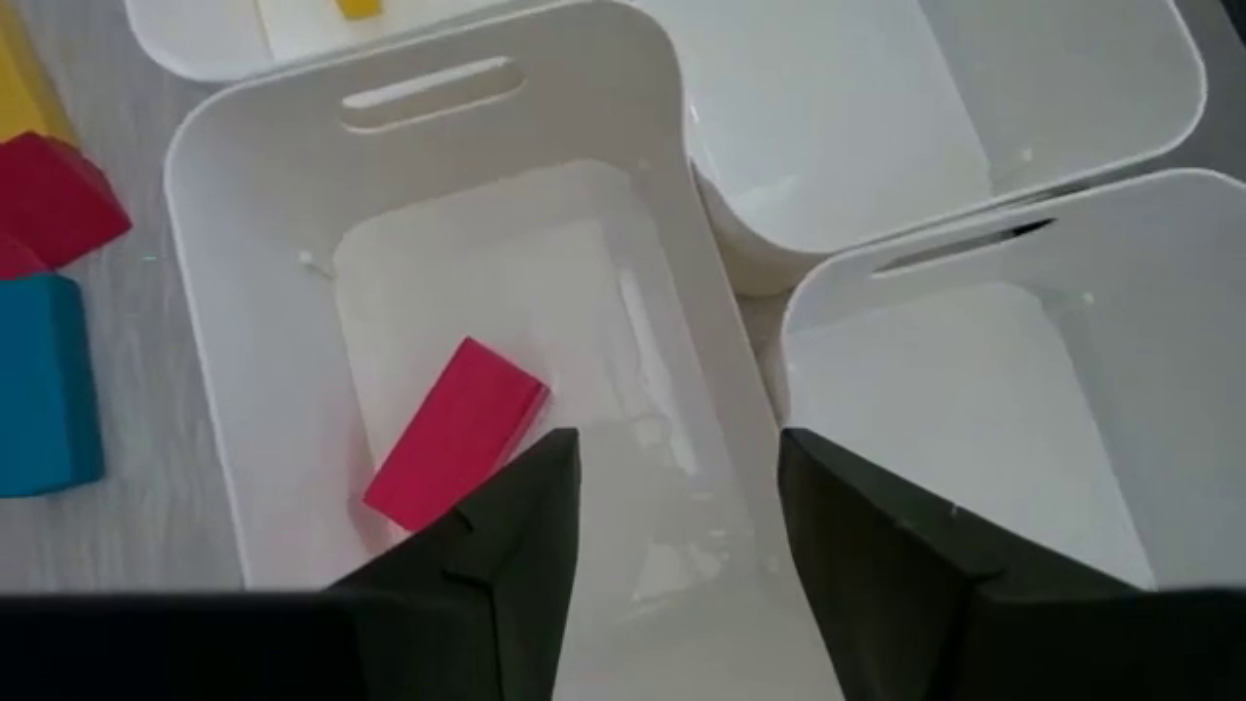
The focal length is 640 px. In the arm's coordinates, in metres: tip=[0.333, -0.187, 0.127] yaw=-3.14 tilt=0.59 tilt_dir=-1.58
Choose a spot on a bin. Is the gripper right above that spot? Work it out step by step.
Bin: pixel (254, 351)
Spot straight below the gripper: (649, 480)
Gap right in the image ≈ -0.113 m
Gap up in the image ≈ 0.032 m
Image right, in the arm's axes = (cos(yaw), sin(yaw)) = (cos(-3.14), sin(-3.14)) = (-1.000, -0.002)
Image up, in the arm's axes = (-sin(yaw), cos(yaw)) = (0.002, -1.000)
Move = gap right × image right + gap up × image up = -0.113 × (-1.000, -0.002) + 0.032 × (0.002, -1.000) = (0.113, -0.032) m
Goal = tip + move = (0.333, -0.187) + (0.113, -0.032) = (0.446, -0.219) m
Length of the move = √(0.113² + (-0.032)²) = 0.117 m
Lined up (within 0.02 m)? 0.117 ≥ 0.02, so no
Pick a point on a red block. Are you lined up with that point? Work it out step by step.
Red block: pixel (452, 433)
Spot straight below the gripper: (649, 480)
Gap right in the image ≈ -0.064 m
Gap up in the image ≈ 0.013 m
Image right, in the arm's axes = (cos(yaw), sin(yaw)) = (cos(-3.14), sin(-3.14)) = (-1.000, -0.002)
Image up, in the arm's axes = (-sin(yaw), cos(yaw)) = (0.002, -1.000)
Move = gap right × image right + gap up × image up = -0.064 × (-1.000, -0.002) + 0.013 × (0.002, -1.000) = (0.064, -0.013) m
Goal = tip + move = (0.333, -0.187) + (0.064, -0.013) = (0.397, -0.200) m
Length of the move = √(0.064² + (-0.013)²) = 0.065 m
Lined up (within 0.02 m)? 0.065 ≥ 0.02, so no
